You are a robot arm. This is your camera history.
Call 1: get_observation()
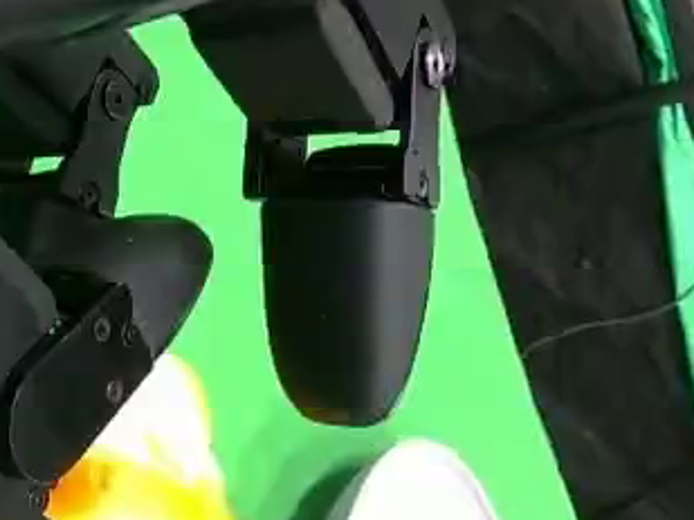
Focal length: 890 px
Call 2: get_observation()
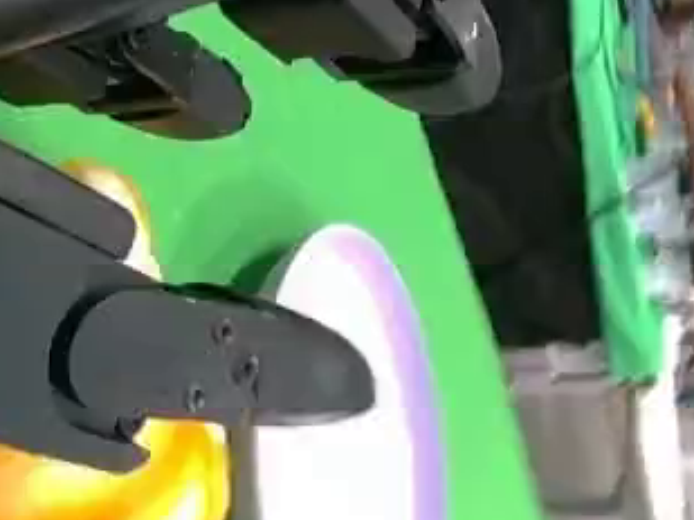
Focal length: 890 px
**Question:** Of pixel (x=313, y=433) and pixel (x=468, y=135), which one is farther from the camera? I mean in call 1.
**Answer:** Pixel (x=468, y=135)

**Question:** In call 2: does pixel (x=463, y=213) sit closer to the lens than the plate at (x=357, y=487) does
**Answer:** No

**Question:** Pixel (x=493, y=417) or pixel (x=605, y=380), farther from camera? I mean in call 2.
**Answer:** Pixel (x=605, y=380)

